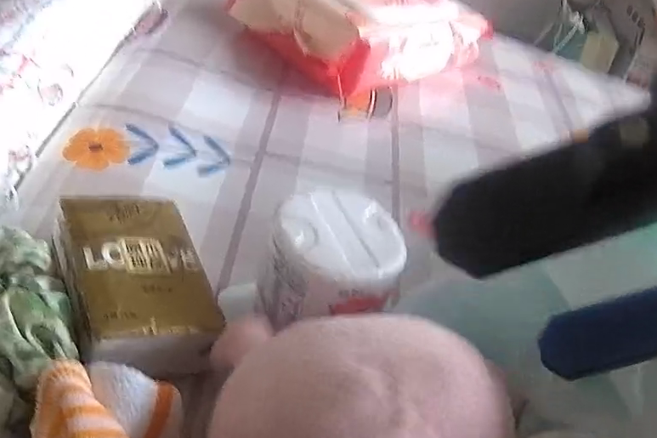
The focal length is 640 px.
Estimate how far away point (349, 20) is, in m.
0.378
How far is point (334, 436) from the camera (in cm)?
15.1
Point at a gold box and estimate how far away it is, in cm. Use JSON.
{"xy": [135, 280], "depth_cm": 22.3}
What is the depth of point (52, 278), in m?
0.218
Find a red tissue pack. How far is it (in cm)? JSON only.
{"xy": [373, 25], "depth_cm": 38.4}
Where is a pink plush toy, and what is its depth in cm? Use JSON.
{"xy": [356, 407], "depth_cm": 15.4}
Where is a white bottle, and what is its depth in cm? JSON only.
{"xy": [339, 254], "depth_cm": 21.9}
